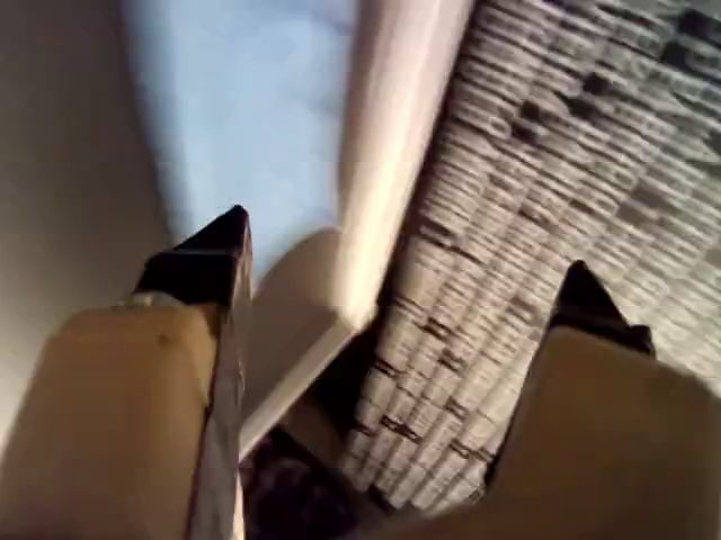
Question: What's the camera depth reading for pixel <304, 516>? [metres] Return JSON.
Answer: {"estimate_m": 1.30}

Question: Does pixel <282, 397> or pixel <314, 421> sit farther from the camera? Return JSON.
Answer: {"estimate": "pixel <314, 421>"}

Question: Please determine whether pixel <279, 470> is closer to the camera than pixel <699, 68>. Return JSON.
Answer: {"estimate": false}

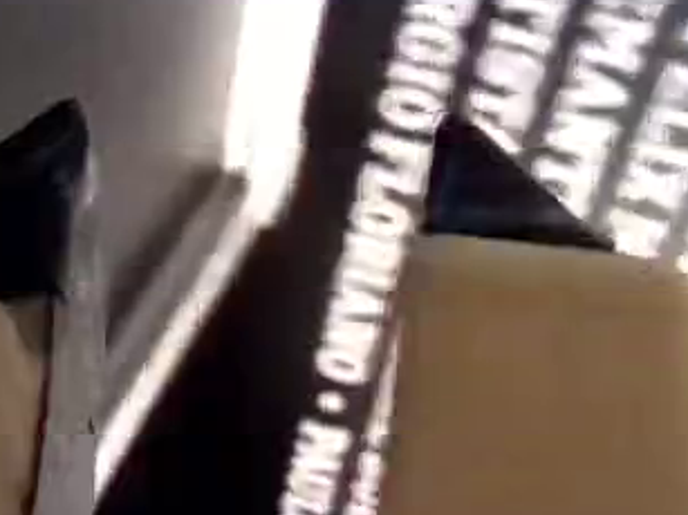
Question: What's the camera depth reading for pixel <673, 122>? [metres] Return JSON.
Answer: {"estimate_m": 0.60}

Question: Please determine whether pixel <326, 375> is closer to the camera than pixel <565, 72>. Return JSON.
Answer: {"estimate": false}

